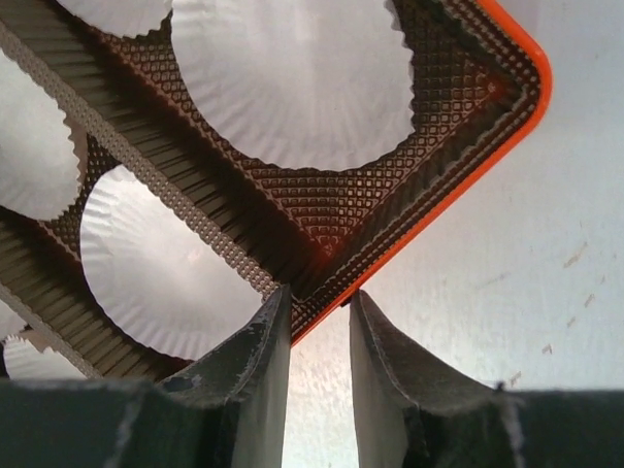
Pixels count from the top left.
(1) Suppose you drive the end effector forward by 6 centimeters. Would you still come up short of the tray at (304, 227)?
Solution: No
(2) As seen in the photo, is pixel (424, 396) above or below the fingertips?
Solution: Below
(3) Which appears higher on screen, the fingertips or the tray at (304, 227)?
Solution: The tray at (304, 227)
